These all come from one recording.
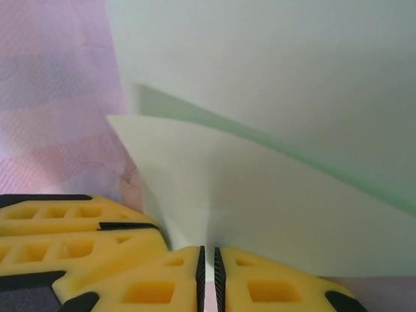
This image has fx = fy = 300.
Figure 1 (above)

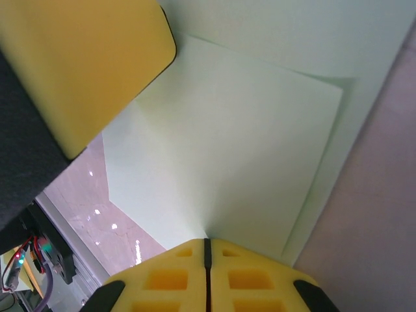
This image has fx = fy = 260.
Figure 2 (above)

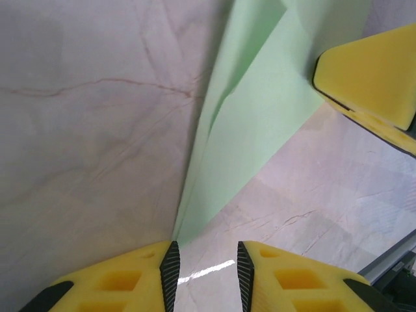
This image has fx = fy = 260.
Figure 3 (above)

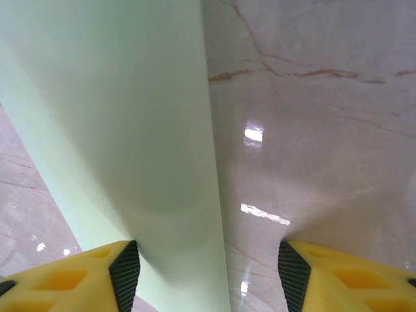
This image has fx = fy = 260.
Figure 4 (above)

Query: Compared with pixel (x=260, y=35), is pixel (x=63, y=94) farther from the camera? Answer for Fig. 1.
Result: yes
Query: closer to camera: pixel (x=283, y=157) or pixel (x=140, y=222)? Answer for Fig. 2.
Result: pixel (x=283, y=157)
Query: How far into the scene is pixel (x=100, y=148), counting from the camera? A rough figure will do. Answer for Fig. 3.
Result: roughly 67 mm
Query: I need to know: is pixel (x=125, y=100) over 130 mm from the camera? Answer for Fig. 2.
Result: no
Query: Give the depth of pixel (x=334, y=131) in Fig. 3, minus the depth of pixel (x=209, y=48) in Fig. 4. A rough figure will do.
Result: 85 mm
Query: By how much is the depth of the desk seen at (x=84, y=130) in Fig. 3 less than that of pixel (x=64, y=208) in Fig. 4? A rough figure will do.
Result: 63 mm
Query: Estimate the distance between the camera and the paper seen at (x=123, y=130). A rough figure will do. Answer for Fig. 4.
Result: roughly 81 mm
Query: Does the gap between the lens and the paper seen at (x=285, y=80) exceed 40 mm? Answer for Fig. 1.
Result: yes
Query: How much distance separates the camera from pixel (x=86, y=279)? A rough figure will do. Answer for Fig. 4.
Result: roughly 64 mm
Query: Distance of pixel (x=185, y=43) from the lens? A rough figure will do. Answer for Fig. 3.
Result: roughly 73 mm
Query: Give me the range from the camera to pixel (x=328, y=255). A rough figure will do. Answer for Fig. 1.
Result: roughly 68 mm
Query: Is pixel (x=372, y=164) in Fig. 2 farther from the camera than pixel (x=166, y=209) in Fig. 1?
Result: no
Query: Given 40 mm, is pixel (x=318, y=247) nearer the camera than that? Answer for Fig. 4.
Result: no
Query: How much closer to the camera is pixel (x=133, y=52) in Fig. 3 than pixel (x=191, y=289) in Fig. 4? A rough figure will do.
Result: 56 mm
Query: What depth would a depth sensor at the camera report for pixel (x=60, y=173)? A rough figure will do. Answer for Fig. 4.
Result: roughly 108 mm
